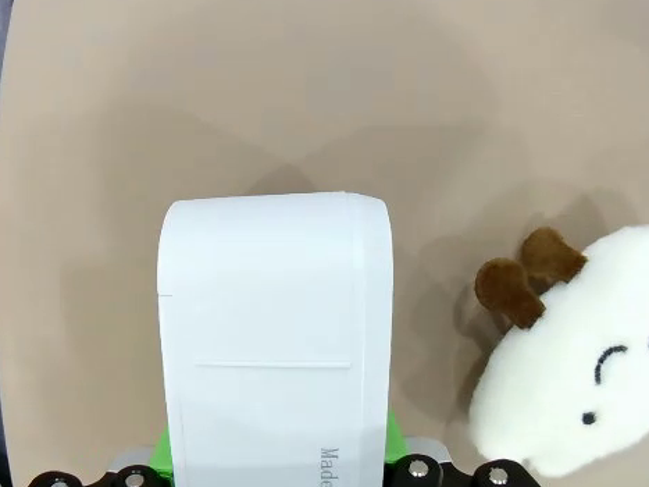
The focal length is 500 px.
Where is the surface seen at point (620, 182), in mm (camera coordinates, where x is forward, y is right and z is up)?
(183, 123, 26)

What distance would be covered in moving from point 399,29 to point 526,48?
51 mm

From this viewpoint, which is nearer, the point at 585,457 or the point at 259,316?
the point at 259,316

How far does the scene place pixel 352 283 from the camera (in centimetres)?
9.7

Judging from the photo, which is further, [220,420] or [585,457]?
[585,457]

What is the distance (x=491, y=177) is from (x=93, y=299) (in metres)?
0.150

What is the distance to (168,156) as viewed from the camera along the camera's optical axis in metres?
0.165

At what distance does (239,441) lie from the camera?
9.7cm

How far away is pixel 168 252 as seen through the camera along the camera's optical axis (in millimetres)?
96

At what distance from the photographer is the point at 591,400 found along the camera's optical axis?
5.61 inches

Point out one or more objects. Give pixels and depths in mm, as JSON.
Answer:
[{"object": "white digital clock", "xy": [271, 312], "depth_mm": 96}, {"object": "cream sheep plush", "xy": [582, 354], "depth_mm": 143}]

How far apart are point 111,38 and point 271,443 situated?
146 mm

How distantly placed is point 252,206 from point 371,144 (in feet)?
0.262

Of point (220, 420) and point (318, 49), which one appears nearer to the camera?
point (220, 420)

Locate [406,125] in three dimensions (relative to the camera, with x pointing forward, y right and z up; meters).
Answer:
(0.172, 0.029, 0.041)

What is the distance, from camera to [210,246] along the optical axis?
0.316ft

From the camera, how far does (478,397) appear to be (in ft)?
0.530

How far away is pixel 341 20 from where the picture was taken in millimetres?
167
